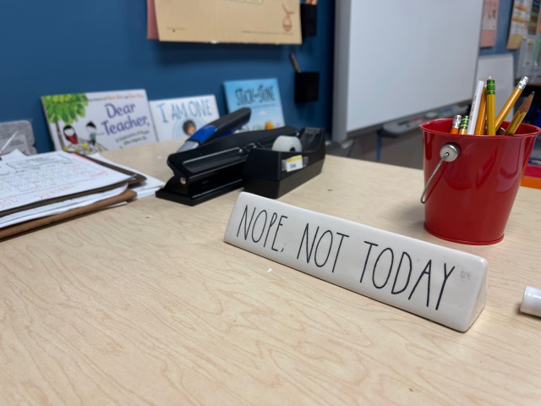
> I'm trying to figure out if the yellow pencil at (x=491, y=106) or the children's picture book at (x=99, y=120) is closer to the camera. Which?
the yellow pencil
